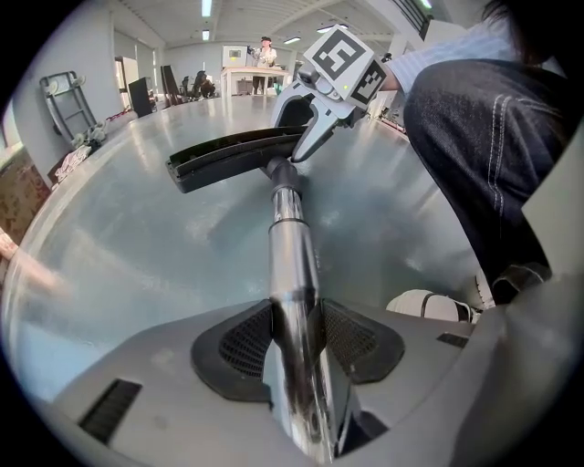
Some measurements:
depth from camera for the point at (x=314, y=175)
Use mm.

255 millimetres

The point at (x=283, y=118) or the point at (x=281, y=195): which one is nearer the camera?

The point at (x=281, y=195)

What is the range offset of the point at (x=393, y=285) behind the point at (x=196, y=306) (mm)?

46 millimetres

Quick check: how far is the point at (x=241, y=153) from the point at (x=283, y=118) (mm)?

119 millimetres

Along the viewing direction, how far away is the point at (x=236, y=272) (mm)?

129 millimetres

